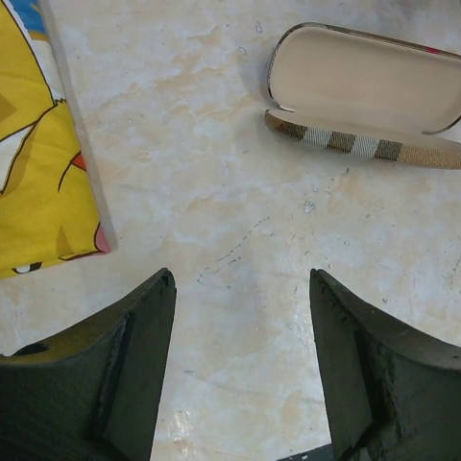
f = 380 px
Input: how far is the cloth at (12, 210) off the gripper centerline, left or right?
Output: Left by 13.3 cm.
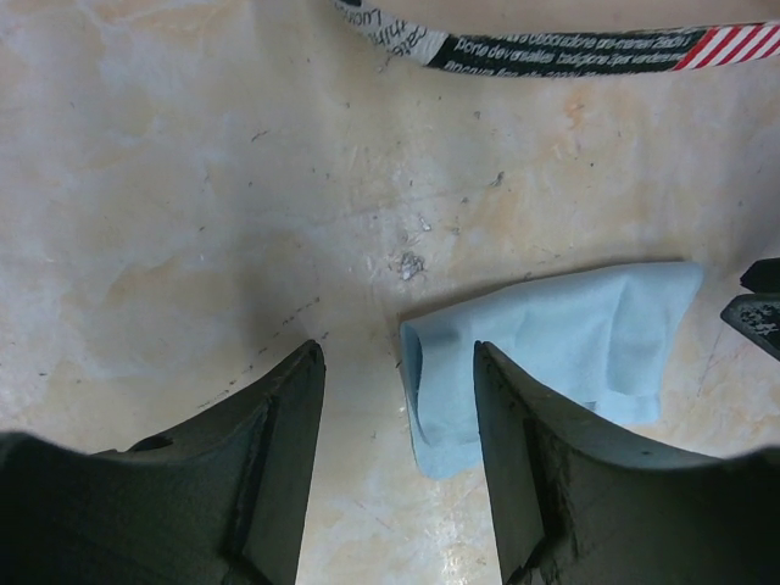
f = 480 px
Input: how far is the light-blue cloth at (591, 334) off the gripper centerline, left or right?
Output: Right by 7.7 cm.
